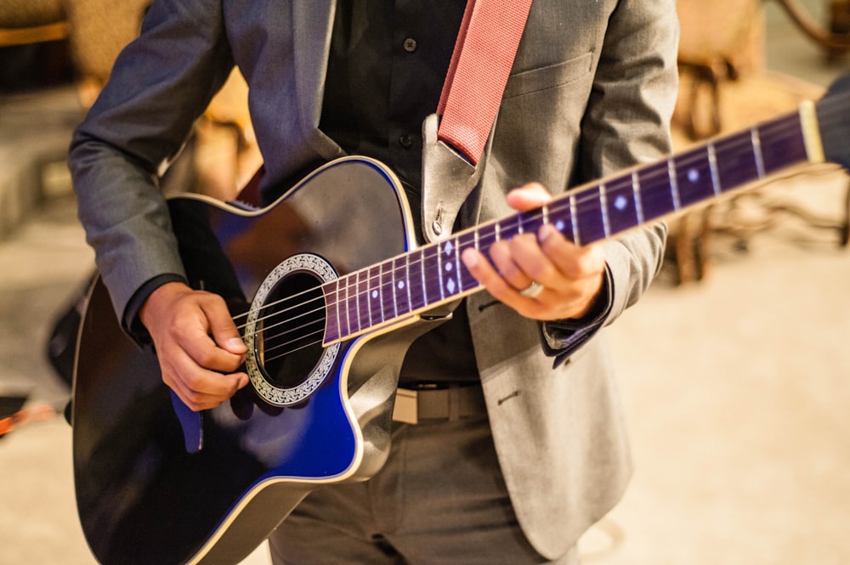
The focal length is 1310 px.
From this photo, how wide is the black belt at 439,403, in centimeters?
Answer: 3.2 cm.
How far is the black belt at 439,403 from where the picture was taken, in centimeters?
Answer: 131.7 cm.
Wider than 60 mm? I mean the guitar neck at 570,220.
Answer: No.
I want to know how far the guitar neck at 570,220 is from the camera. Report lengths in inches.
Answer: 41.2 in.
